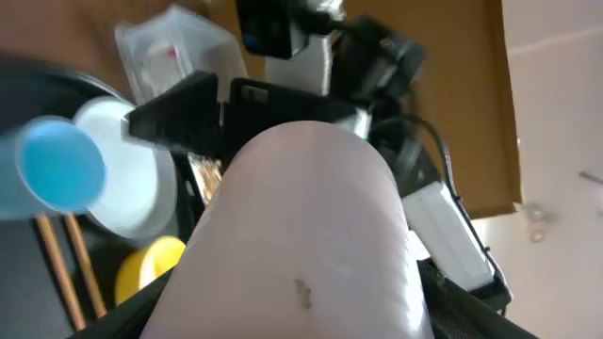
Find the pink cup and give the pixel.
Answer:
[301,246]

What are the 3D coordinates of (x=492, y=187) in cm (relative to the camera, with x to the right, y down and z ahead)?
(55.0, 5.2, 88.1)

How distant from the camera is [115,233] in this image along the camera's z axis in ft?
1.216

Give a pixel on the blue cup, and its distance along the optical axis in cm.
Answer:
[57,169], 25.7 cm

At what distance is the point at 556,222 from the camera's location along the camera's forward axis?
6.435ft

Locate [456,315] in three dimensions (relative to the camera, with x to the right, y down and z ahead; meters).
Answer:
(0.033, 0.032, 0.066)

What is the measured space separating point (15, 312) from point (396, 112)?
374 millimetres

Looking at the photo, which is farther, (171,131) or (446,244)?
(446,244)

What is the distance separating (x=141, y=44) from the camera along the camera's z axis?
494mm

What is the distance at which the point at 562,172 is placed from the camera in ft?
6.214

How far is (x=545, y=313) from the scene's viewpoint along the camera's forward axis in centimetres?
208.2

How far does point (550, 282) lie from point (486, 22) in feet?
6.777

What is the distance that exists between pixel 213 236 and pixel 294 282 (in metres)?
0.025

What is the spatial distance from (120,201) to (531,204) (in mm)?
2332

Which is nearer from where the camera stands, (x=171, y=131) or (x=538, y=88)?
(x=171, y=131)

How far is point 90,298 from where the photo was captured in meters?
0.328

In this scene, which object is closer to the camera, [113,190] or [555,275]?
[113,190]

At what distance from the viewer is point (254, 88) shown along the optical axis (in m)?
0.220

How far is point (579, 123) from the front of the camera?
1.825 metres
